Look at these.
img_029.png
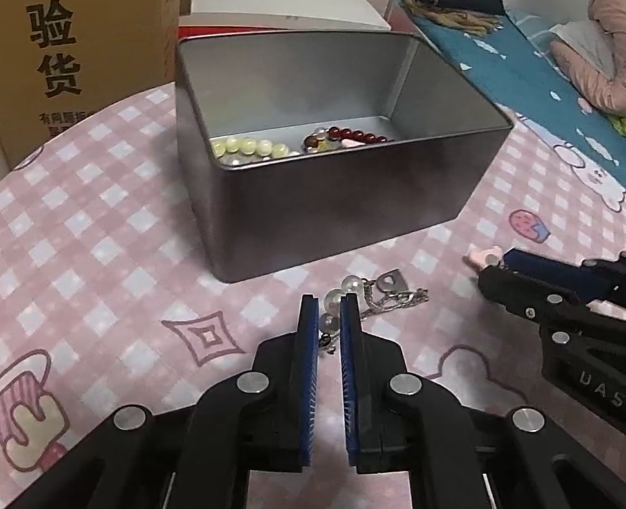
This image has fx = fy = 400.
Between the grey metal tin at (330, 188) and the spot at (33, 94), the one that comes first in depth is the grey metal tin at (330, 188).
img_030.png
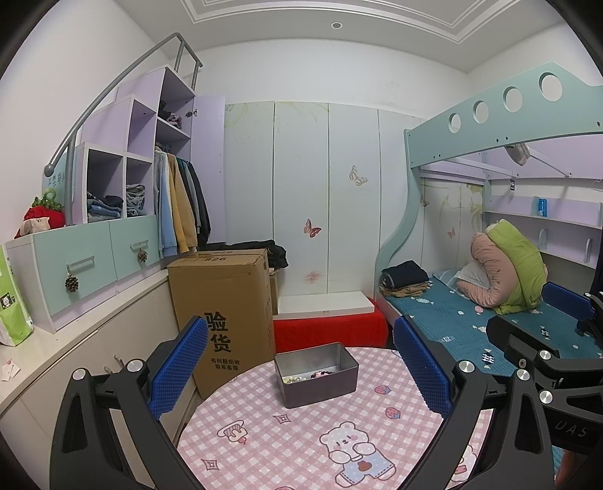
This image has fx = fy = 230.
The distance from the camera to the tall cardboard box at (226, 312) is 100 cm.
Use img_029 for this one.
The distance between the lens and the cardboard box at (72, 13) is 55 cm.
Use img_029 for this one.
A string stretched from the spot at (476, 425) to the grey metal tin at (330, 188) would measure 10 cm.
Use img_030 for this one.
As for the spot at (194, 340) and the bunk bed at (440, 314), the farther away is the bunk bed at (440, 314).
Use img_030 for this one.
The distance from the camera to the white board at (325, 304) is 159 cm.
